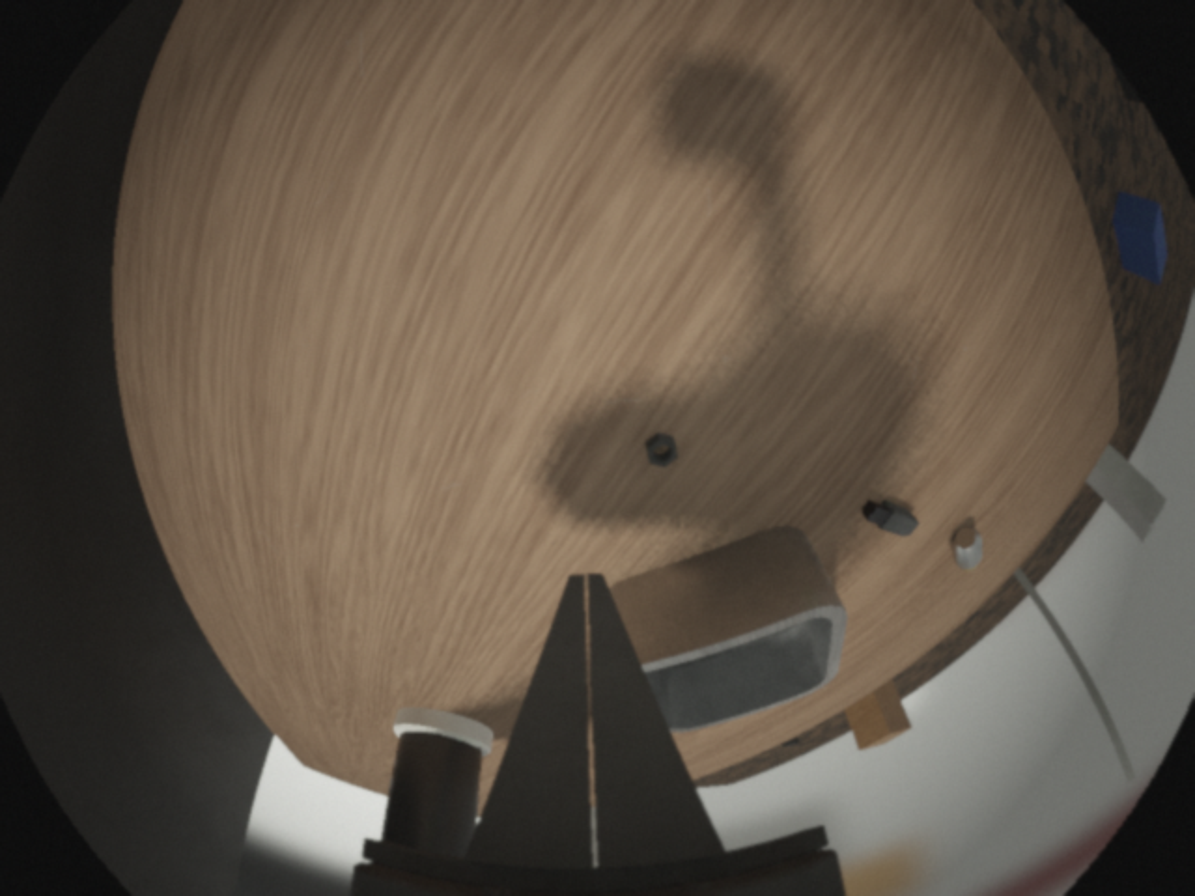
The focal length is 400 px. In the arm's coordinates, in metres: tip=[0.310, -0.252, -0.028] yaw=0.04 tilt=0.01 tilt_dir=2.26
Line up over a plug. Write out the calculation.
Plug: at (889, 518)
Going straight down, the gripper lands at: (585, 516)
Offset right in the picture ≈ 0.135 m
Offset up in the picture ≈ -0.002 m
Picture right, in the arm's axes = (cos(yaw), sin(yaw)) = (cos(0.04), sin(0.04)) = (0.999, 0.040)
Picture up, in the arm's axes = (-sin(yaw), cos(yaw)) = (-0.040, 0.999)
Move = offset right * picture right + offset up * picture up = 0.135 * (0.999, 0.040) + (-0.002) * (-0.040, 0.999) = (0.135, 0.003) m
Goal = tip + move = (0.310, -0.252) + (0.135, 0.003) = (0.445, -0.249) m
Length of the move = sqrt(0.135^2 + 0.003^2) = 0.135 m
Lined up before moving (within 0.02 m)? 0.135 >= 0.02, so no
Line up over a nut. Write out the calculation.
Nut: at (663, 456)
Going straight down, the gripper lands at: (585, 516)
Offset right in the picture ≈ 0.026 m
Offset up in the picture ≈ 0.028 m
Picture right, in the arm's axes = (cos(yaw), sin(yaw)) = (cos(0.04), sin(0.04)) = (0.999, 0.040)
Picture up, in the arm's axes = (-sin(yaw), cos(yaw)) = (-0.040, 0.999)
Move = offset right * picture right + offset up * picture up = 0.026 * (0.999, 0.040) + 0.028 * (-0.040, 0.999) = (0.025, 0.029) m
Goal = tip + move = (0.310, -0.252) + (0.025, 0.029) = (0.335, -0.223) m
Length of the move = sqrt(0.025^2 + 0.029^2) = 0.038 m
Lined up before moving (within 0.02 m)? 0.038 >= 0.02, so no
